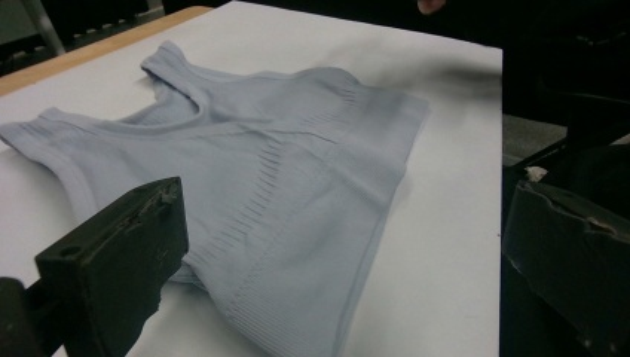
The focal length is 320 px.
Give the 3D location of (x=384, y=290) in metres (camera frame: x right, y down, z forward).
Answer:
(0.043, 0.069, 0.200)

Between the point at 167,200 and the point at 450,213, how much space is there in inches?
8.76

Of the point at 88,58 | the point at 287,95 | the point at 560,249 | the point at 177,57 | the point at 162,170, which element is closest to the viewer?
the point at 560,249

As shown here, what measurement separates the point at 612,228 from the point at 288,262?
0.491ft

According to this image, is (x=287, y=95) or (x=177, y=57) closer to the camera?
(x=287, y=95)

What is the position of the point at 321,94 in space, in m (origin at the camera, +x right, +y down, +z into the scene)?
(0.007, -0.090, 0.346)

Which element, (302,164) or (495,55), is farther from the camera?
(495,55)

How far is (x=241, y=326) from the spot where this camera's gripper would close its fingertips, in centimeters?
9.4

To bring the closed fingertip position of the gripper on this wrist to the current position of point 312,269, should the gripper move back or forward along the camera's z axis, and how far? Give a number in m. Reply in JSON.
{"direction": "forward", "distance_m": 0.085}

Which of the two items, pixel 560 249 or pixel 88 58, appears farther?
pixel 88 58

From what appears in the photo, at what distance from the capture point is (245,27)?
1.772 ft

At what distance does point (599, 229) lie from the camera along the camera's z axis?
6.4 centimetres

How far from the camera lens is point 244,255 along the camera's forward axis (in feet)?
0.592

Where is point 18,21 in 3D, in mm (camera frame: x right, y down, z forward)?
(-1199, -635, 1299)

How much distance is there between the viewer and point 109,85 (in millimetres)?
379

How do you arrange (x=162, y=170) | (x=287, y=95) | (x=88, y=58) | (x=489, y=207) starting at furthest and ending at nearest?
1. (x=88, y=58)
2. (x=287, y=95)
3. (x=489, y=207)
4. (x=162, y=170)

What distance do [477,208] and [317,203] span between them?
0.432 feet

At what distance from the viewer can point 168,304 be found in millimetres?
189

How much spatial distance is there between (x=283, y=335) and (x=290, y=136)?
139 mm

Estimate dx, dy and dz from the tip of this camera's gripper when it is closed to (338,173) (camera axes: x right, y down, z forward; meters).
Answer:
(0.007, -0.012, 0.124)

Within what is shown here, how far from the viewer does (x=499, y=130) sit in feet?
1.104

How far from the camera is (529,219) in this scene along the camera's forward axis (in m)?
0.079

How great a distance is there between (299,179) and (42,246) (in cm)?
17.8

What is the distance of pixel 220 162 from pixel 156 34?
39.0 cm

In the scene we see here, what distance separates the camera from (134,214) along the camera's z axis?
68 millimetres

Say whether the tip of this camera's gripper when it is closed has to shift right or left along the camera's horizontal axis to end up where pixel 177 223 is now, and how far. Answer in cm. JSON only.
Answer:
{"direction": "left", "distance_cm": 4.5}

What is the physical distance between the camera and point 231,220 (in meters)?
0.198
